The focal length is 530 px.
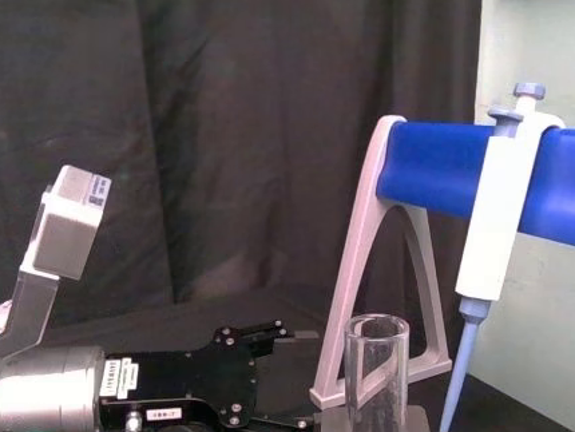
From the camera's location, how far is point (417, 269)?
0.541 meters

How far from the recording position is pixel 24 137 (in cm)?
66.0

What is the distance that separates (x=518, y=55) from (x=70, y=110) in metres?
0.636

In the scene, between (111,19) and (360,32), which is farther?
(360,32)

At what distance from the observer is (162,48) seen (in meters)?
0.706

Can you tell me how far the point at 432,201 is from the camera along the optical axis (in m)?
0.413

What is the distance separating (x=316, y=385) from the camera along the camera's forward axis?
1.712 ft

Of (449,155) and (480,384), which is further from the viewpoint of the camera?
(480,384)

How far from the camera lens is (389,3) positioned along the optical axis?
79.5cm

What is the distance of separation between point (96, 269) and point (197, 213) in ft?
0.510

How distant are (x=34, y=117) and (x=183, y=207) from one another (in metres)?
0.215

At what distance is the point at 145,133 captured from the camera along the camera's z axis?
0.714m

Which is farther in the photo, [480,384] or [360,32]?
[360,32]

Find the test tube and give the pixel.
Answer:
[375,389]

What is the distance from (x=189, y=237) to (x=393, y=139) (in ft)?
1.326

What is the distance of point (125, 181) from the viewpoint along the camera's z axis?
0.715 meters

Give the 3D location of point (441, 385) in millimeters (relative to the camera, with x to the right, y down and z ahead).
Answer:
(165, 182, 541)

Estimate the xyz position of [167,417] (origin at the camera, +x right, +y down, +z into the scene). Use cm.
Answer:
(-7.5, 12.7, 32.8)
